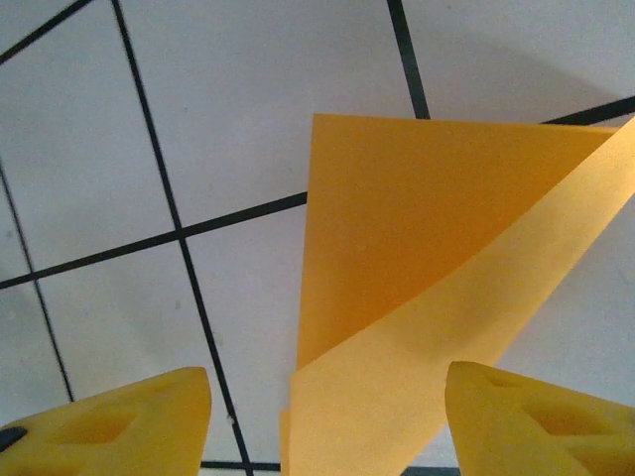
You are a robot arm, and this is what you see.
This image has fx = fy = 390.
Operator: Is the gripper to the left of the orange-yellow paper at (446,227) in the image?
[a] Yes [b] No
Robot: [a] Yes
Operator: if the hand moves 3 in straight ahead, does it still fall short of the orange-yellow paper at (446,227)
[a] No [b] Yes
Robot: [a] No
